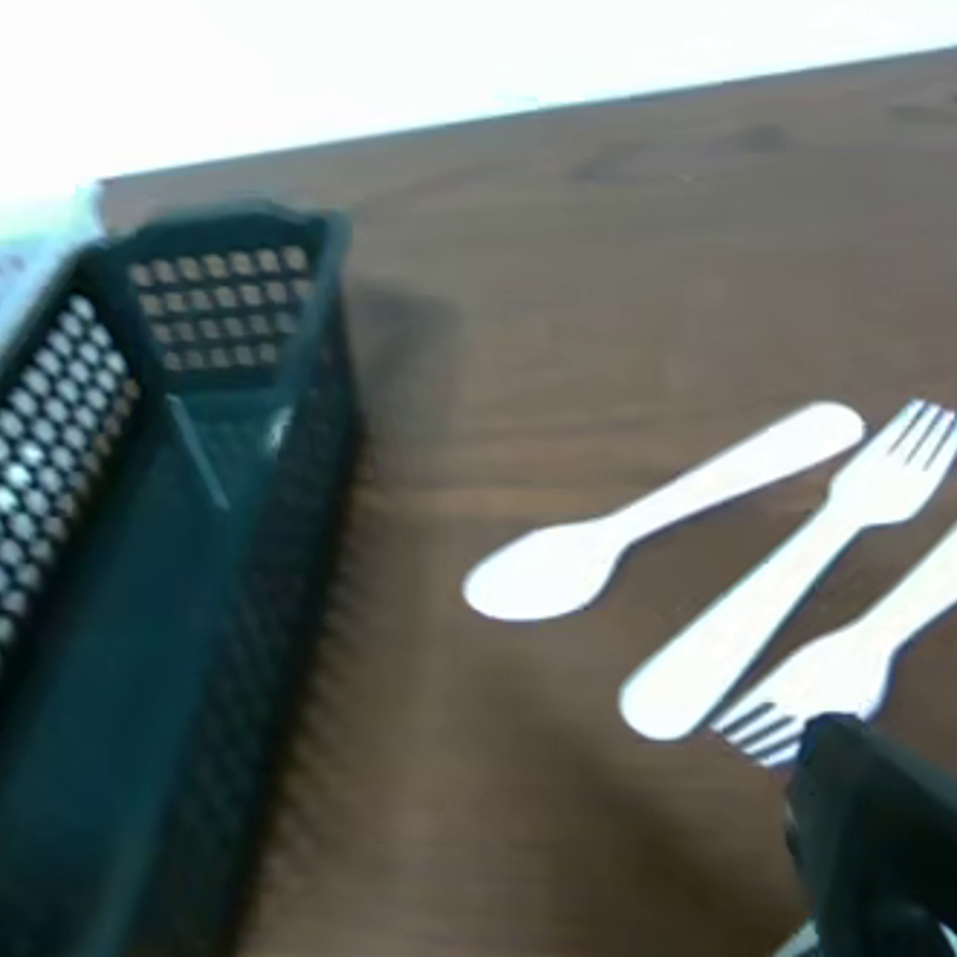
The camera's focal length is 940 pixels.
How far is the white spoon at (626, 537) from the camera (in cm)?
34.6
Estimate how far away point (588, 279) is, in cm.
44.9
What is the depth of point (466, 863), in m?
0.262
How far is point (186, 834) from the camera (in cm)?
22.0
